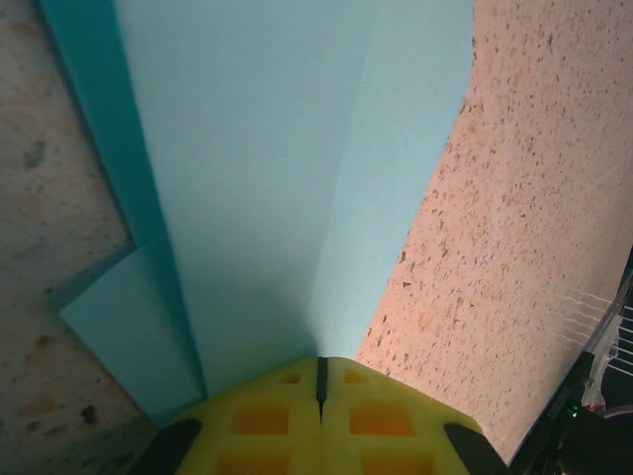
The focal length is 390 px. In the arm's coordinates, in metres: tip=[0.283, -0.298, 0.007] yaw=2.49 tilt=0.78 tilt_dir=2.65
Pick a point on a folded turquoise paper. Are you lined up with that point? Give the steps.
Folded turquoise paper: pixel (288, 178)
Going straight down, the gripper lands at: (315, 374)
Offset right in the picture ≈ -0.007 m
Offset up in the picture ≈ 0.049 m
Picture right, in the arm's axes = (cos(yaw), sin(yaw)) = (cos(2.49), sin(2.49)) = (-0.795, 0.606)
Picture up, in the arm's axes = (-sin(yaw), cos(yaw)) = (-0.606, -0.795)
Move = offset right × picture right + offset up × picture up = -0.007 × (-0.795, 0.606) + 0.049 × (-0.606, -0.795) = (-0.024, -0.043) m
New position = tip + move = (0.283, -0.298) + (-0.024, -0.043) = (0.259, -0.341) m
Distance to move = √((-0.024)² + (-0.043)²) = 0.049 m
Lined up (within 0.02 m)? 0.049 ≥ 0.02, so no
